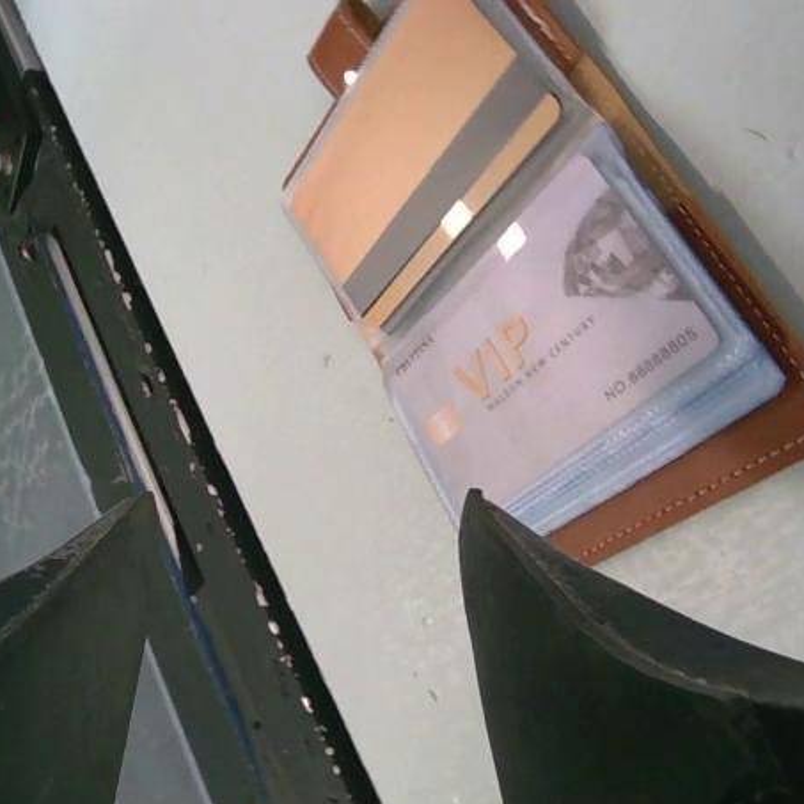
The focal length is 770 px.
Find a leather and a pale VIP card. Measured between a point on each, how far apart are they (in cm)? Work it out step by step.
Leather: at (803, 421), depth ≈ 14.9 cm
Pale VIP card: at (567, 329), depth ≈ 18.0 cm
Offset across the image ≈ 4.3 cm
Depth offset = 18.0 − 14.9 = 3.1 cm
Straight-line distance = √(offset across the image² + depth offset²) = √(4.3² + 3.1²) = 5.3 cm
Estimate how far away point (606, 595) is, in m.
0.095
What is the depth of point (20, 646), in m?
0.080
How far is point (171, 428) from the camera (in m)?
0.366
